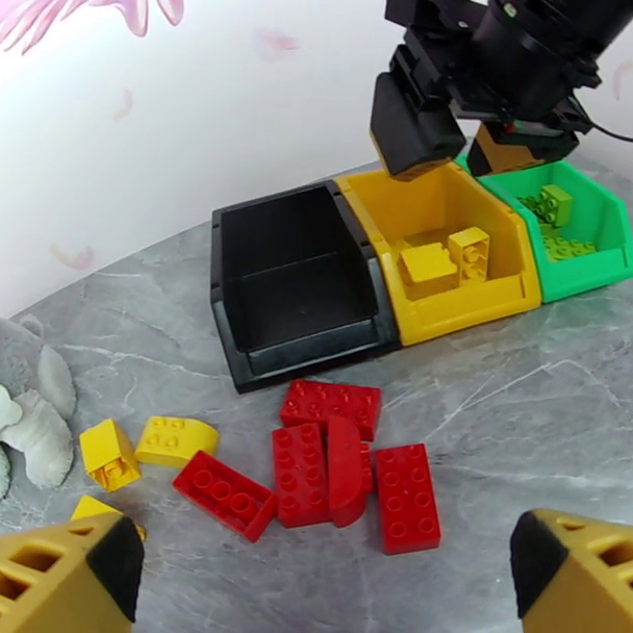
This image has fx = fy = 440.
**To be at the yellow brick at x=86, y=502, must the black bin at x=301, y=304 go farther from the camera or closer to it?**
closer

**Which way, closer to the camera or farther from it, must the black bin at x=301, y=304 be carried to arrive at the yellow lego at x=110, y=462?**
closer

**Relative to the photo, should the yellow lego at x=110, y=462 be pushed down or up so it arrives at the green bin at x=599, y=221?**
up

**If the robot picked up the green bin at x=599, y=221, would it need to carry it left or right to reach the black bin at x=301, y=304?**
left

**Would a leftward move of the gripper carry it away from the yellow lego at x=110, y=462?**
No.

